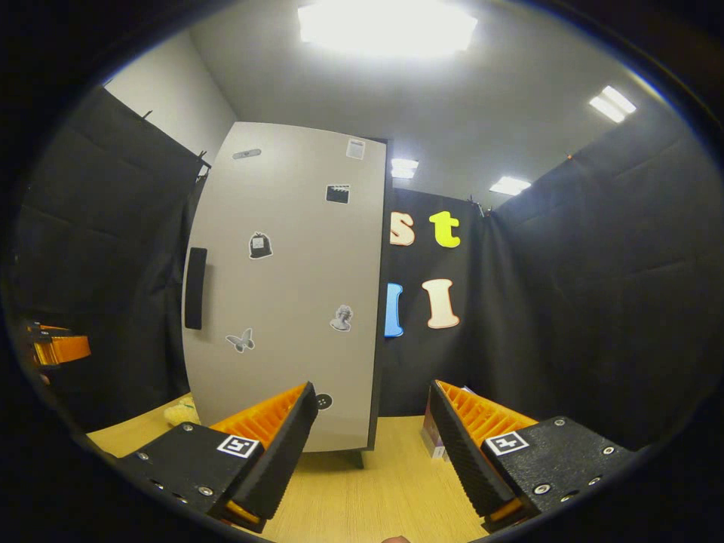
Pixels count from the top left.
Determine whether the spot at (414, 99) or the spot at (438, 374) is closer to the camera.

In this photo, of the spot at (414, 99) and the spot at (438, 374), the one closer to the camera is the spot at (438, 374).

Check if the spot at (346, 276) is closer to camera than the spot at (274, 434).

No.

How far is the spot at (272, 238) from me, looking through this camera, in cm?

From the viewpoint of this photo, the spot at (272, 238) is 40.0 centimeters away.

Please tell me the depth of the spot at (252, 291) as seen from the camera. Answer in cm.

In this image, the depth of the spot at (252, 291) is roughly 38.4 centimeters.

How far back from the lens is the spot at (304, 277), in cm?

The distance between the lens and the spot at (304, 277) is 40.2 centimeters.

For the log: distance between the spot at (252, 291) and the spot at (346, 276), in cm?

Straight-line distance, the spot at (252, 291) to the spot at (346, 276): 16.9 centimeters.

